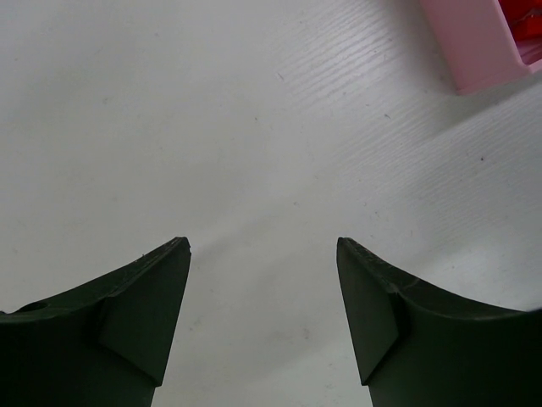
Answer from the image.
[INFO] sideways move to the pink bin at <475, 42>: 11.7 cm right
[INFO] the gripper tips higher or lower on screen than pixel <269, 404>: higher
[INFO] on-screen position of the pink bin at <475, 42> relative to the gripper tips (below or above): above
